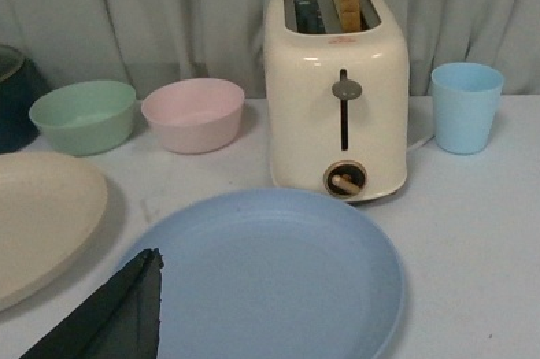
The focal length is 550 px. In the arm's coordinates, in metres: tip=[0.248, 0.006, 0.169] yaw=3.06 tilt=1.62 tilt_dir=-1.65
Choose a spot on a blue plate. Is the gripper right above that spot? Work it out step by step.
Blue plate: at (263, 300)
Spot straight below the gripper: below the picture
Offset right in the picture ~ -0.058 m
Offset up in the picture ~ 0.234 m
Picture right, in the arm's axes = (cos(yaw), sin(yaw)) = (cos(3.06), sin(3.06)) = (-0.997, 0.082)
Picture up, in the arm's axes = (-sin(yaw), cos(yaw)) = (-0.082, -0.997)
Move = offset right * picture right + offset up * picture up = -0.058 * (-0.997, 0.082) + 0.234 * (-0.082, -0.997) = (0.039, -0.238) m
New position = tip + move = (0.248, 0.006) + (0.039, -0.238) = (0.287, -0.232) m
Length of the move = sqrt(0.039**2 + (-0.238)**2) = 0.241 m
Lined up (within 0.02 m)? 0.241 >= 0.02, so no
